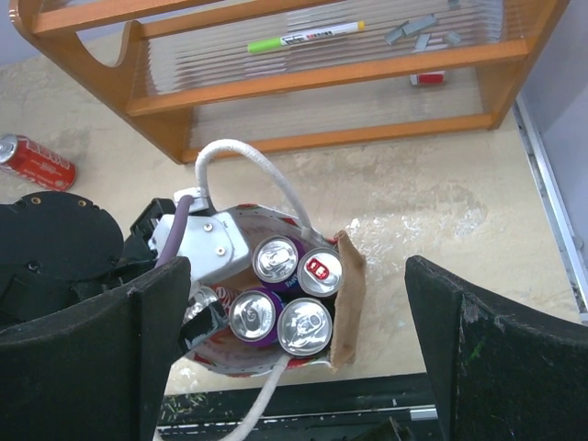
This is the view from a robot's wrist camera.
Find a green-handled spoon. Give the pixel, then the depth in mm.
green-handled spoon not found
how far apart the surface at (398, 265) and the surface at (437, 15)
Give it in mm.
304
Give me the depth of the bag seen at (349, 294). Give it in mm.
374
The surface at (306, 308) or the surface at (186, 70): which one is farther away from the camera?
surface at (186, 70)
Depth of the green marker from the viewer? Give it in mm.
425
